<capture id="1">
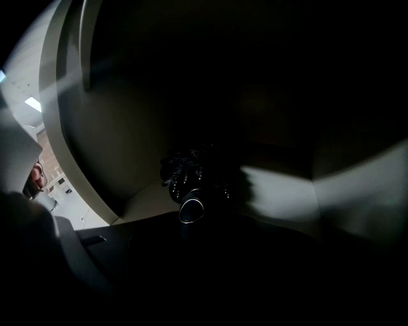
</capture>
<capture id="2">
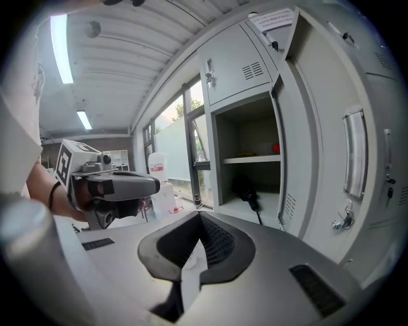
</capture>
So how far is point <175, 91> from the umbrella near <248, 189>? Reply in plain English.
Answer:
They're about 2.173m apart.
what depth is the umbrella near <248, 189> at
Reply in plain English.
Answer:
Approximately 0.440m.
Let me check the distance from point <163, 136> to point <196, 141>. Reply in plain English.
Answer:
Somewhere around 1.170m.
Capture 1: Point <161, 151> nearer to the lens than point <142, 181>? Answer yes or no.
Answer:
no
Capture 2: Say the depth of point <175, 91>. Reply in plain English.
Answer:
Its depth is about 1.681m.
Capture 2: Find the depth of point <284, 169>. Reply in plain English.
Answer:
Depth: 0.239m.
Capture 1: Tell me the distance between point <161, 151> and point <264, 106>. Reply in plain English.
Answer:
Roughly 0.315m.
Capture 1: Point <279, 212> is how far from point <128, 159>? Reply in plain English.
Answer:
Somewhere around 0.245m.
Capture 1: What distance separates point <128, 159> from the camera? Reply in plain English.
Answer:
Around 0.133m.
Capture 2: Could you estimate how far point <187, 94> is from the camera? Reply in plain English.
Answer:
1.517m from the camera.
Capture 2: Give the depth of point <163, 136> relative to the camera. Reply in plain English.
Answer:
About 2.256m.
